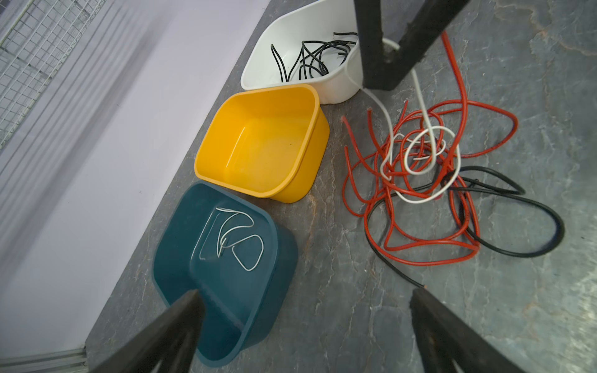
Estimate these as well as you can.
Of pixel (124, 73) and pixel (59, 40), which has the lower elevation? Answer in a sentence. Pixel (124, 73) is lower.
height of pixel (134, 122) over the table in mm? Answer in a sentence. It's 120 millimetres up.
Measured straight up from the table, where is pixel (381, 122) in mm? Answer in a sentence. It's 0 millimetres up.
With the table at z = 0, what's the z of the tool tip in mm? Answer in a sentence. The drop is 158 millimetres.
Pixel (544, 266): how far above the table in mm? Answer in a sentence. It's 0 millimetres up.
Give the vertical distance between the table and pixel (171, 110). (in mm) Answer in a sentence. Its height is 67 millimetres.
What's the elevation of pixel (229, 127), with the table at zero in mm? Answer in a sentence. It's 35 millimetres up.
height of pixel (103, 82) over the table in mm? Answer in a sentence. Its height is 197 millimetres.
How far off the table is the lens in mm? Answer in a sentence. It's 250 millimetres up.
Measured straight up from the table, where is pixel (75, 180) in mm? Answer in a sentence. It's 155 millimetres up.
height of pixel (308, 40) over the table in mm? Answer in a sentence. It's 15 millimetres up.
